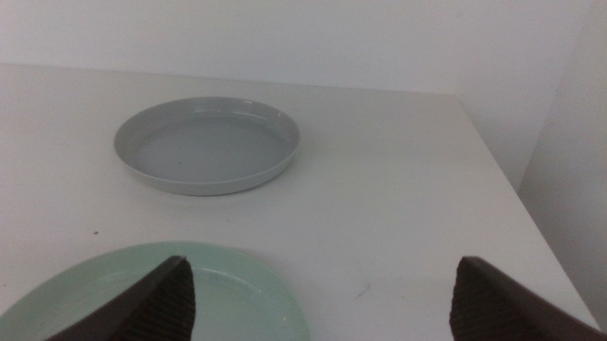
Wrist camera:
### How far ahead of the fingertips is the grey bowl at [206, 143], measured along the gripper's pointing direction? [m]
Approximately 0.345 m.

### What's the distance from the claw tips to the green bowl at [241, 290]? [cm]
roughly 19.0 cm

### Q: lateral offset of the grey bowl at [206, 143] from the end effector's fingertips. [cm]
It comes to 11.4 cm left.

